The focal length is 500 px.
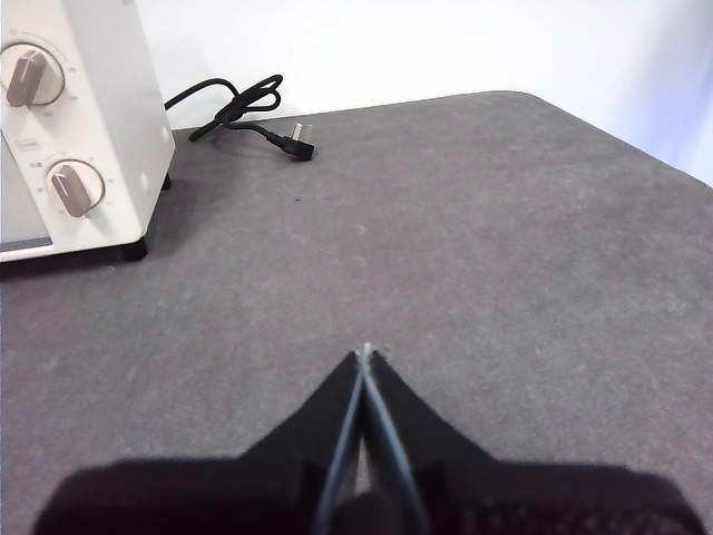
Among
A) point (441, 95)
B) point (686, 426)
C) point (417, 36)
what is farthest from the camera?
point (441, 95)

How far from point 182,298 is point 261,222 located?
4.73 inches

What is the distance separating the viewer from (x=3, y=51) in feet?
0.987

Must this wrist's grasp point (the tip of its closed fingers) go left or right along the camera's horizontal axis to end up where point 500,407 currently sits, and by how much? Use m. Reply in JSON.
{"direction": "right", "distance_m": 0.071}

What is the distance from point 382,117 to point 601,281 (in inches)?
16.84

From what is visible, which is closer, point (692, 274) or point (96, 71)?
point (96, 71)

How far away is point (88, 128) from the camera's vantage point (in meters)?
0.335

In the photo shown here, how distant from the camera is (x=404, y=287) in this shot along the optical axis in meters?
0.365

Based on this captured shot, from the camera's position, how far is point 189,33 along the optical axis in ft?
2.091

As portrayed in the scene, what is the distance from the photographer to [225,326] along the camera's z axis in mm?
337

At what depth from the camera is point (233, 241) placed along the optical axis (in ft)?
1.417

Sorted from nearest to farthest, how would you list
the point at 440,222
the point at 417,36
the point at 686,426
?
the point at 686,426 → the point at 440,222 → the point at 417,36

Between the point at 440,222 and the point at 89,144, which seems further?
the point at 440,222

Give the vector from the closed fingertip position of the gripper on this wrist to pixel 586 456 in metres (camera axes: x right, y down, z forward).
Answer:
(0.105, 0.062, 0.119)

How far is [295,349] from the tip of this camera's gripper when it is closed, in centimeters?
19.8

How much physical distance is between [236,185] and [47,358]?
0.265 meters

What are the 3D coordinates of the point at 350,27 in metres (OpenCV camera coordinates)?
(-0.020, -0.319, 0.674)

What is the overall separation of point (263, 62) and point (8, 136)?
40.8cm

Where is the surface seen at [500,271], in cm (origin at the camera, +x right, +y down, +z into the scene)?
(10.1, 0.4, 37.4)

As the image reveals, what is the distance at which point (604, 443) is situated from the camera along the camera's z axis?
248 mm

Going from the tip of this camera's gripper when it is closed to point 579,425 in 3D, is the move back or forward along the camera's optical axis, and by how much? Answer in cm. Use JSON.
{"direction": "forward", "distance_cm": 13.4}

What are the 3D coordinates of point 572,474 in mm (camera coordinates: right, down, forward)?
(23, 24, 57)

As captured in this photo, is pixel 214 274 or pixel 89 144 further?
pixel 214 274

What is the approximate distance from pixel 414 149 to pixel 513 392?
37.7 centimetres

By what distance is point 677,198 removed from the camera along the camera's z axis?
0.454 metres

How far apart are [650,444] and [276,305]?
0.771 feet

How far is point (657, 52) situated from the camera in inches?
30.28
